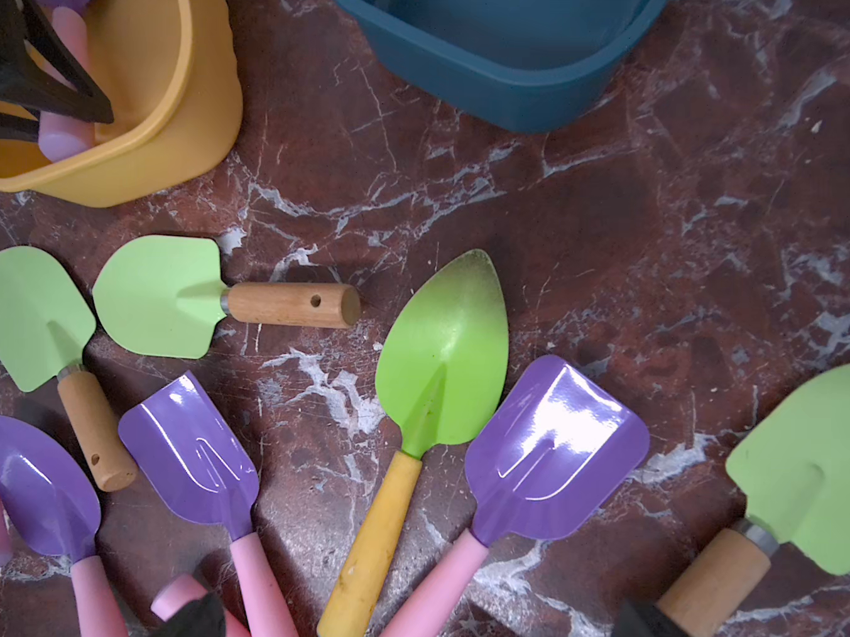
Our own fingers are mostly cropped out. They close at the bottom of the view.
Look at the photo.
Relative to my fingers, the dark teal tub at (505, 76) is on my right.
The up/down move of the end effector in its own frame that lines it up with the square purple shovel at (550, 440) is 0.039m down.
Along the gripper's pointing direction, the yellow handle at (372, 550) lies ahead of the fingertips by 0.103m.
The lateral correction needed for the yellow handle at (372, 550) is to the left.
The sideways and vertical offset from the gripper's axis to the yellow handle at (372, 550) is 0.025m to the left and 0.093m down.
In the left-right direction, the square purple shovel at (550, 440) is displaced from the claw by 0.069m to the right.
